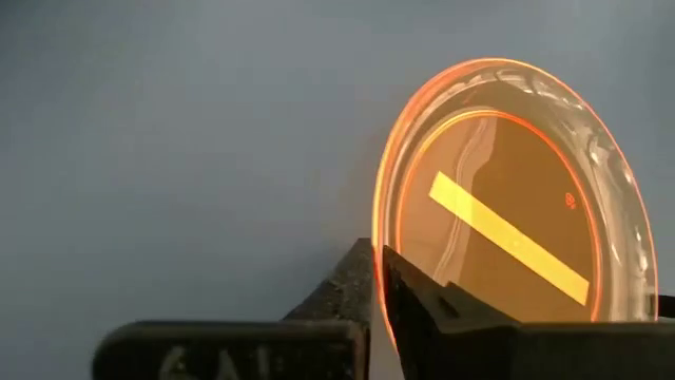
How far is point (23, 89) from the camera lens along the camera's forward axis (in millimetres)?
83

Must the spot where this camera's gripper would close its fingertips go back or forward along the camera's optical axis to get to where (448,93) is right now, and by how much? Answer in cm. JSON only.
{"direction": "forward", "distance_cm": 2.8}

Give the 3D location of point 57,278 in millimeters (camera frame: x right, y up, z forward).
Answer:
(-66, -20, 79)

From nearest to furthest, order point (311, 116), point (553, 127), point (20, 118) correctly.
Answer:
1. point (20, 118)
2. point (311, 116)
3. point (553, 127)

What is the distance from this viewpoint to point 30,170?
0.081 metres

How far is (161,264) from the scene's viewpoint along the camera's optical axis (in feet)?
0.291

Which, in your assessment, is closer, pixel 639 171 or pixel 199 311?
pixel 199 311

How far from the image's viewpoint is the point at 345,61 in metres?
0.124

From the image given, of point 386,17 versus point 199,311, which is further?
point 386,17

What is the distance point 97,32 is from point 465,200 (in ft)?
0.436

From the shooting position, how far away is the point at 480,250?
0.137 metres

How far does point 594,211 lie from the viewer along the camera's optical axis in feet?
0.545

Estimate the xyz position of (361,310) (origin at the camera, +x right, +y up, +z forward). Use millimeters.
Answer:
(4, -22, 63)

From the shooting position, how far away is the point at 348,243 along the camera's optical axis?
112 millimetres

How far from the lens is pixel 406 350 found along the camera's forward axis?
7.6cm

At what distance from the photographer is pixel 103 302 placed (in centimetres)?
8.2

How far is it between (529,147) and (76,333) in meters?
0.176

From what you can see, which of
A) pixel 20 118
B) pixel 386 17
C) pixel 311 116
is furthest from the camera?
pixel 386 17

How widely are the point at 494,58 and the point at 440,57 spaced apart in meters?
0.033

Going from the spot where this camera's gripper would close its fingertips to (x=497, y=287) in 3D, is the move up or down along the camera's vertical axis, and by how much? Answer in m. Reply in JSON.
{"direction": "down", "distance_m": 0.019}

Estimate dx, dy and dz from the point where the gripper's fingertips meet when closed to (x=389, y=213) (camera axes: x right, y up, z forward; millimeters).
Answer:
(7, 11, 12)

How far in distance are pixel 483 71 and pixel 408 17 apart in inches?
1.52

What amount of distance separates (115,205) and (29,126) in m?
0.027

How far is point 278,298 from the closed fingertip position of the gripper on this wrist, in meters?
0.032

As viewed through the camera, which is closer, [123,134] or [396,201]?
[123,134]

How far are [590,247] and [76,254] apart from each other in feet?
0.656

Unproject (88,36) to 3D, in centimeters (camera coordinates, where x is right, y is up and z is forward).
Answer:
(-6.7, 4.2, 9.1)
